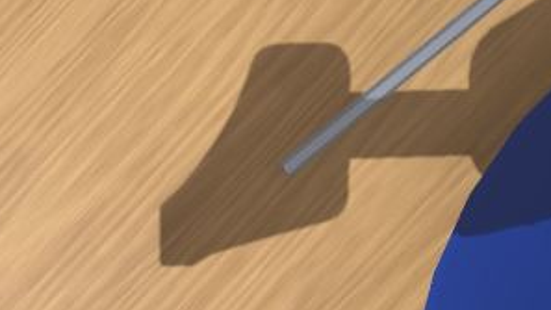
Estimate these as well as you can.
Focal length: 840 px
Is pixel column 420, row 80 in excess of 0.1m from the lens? Yes.
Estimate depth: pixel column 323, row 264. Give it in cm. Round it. About 22cm from the camera.
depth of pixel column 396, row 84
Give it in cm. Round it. It's 22cm away.
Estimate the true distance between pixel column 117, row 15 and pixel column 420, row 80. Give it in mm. Straight line: 81mm.
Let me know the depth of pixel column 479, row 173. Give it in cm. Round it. 22cm or so.
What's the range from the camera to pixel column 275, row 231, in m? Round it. 0.22m or so.
